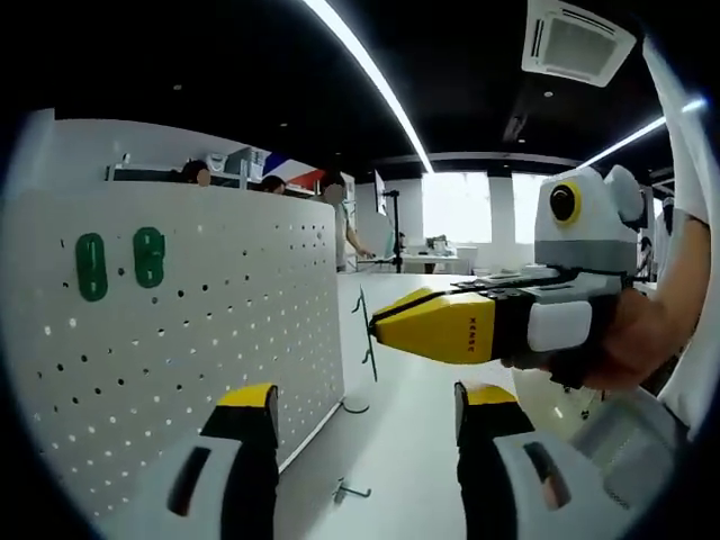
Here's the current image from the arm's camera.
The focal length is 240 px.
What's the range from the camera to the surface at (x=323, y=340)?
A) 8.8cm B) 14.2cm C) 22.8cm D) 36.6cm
D
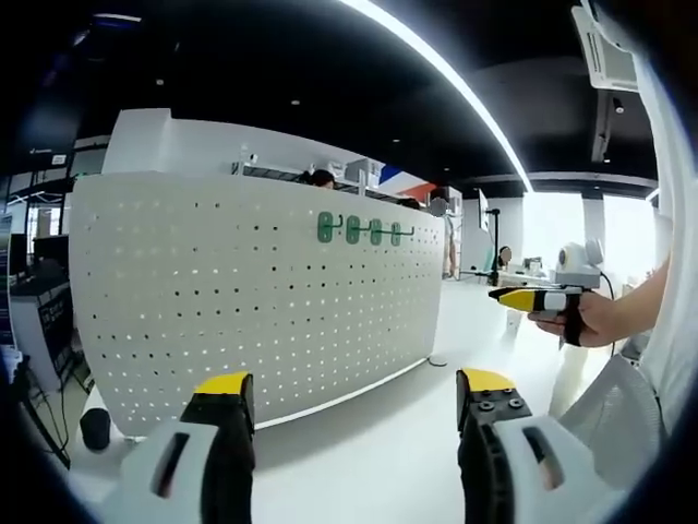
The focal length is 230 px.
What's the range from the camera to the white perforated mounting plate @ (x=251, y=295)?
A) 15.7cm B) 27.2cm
B
